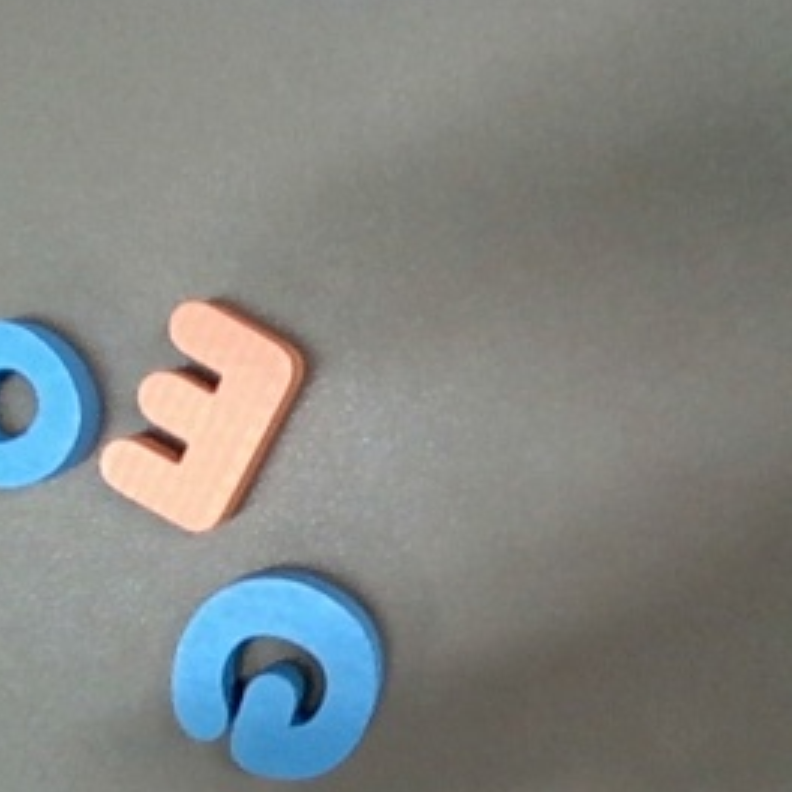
Question: If something struck the small orange foam letter at (229, 421) on its left as seen in the photo, would the small orange foam letter at (229, 421) move toward the edge or the middle of the frame? Format: JSON
Answer: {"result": "the middle"}

Question: Does the small orange foam letter at (229, 421) appear somewhere other than left of the photo's centre? Format: JSON
Answer: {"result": "no"}

